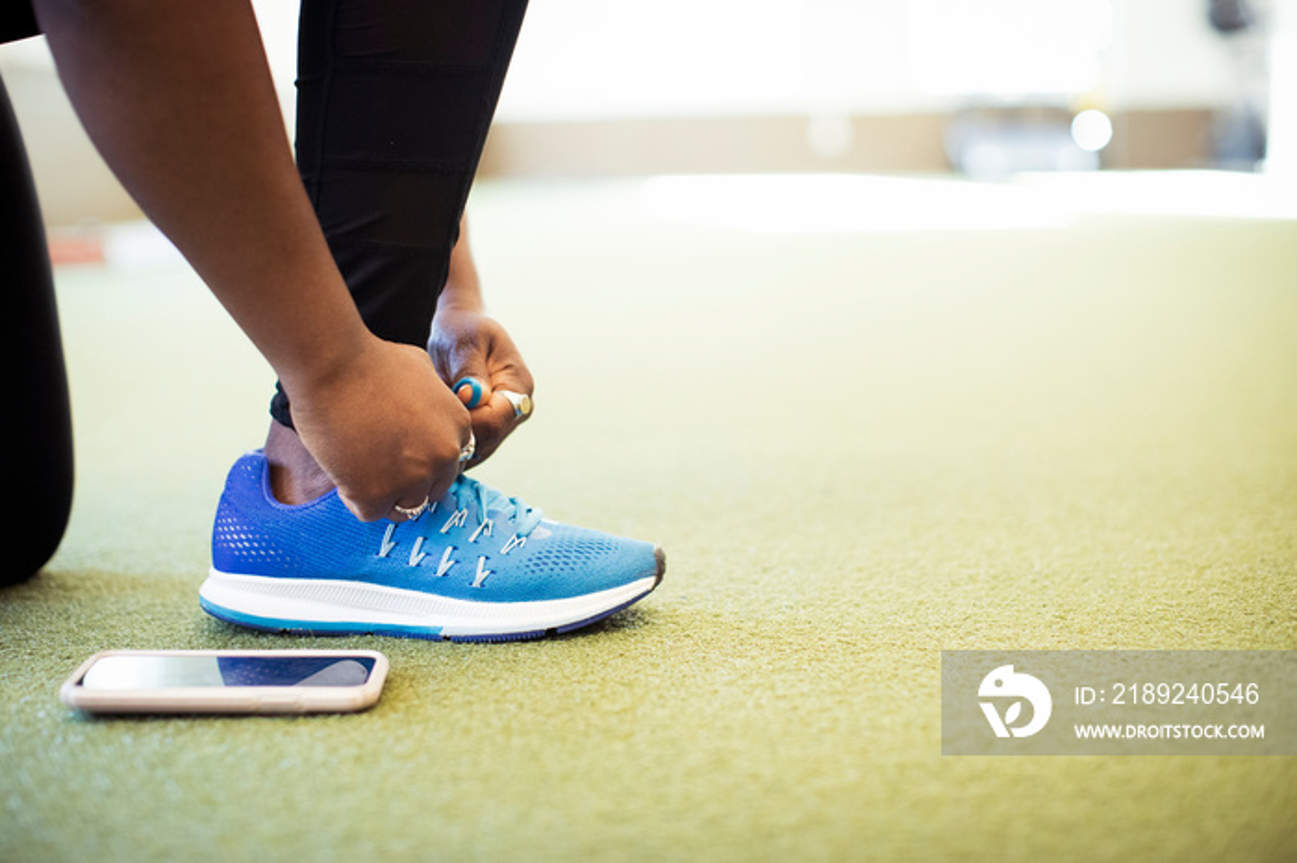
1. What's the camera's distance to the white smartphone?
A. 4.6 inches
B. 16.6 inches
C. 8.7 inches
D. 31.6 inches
D.
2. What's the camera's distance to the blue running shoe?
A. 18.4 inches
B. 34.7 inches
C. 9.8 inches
B.
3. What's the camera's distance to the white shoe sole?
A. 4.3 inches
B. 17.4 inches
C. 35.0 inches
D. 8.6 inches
C.
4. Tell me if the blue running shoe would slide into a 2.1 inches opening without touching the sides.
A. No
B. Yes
A.
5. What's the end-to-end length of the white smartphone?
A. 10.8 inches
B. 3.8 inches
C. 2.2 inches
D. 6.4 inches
D.
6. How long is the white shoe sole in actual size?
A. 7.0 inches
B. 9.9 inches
B.
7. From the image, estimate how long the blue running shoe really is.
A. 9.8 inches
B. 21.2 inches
A.
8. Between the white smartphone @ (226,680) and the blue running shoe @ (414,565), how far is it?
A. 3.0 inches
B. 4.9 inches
B.
